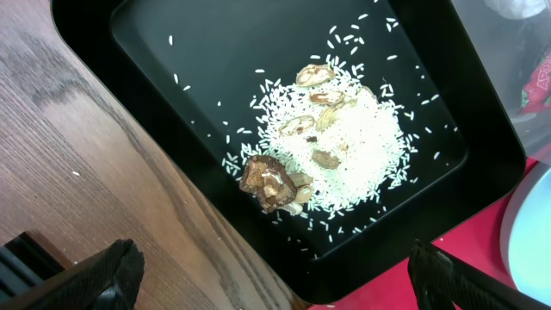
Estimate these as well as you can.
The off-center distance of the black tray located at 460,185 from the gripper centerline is 14.6 cm right.
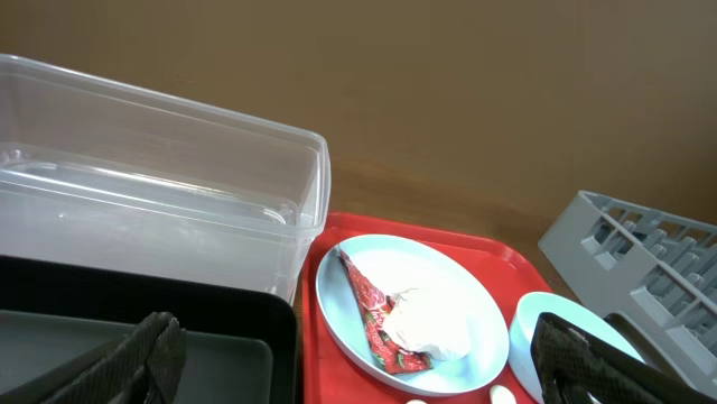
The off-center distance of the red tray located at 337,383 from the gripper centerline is 1.5 cm left.
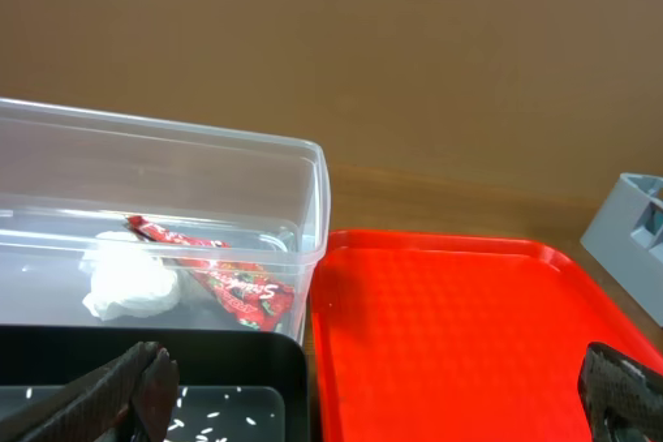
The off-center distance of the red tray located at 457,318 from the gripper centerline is 7.1 cm right.
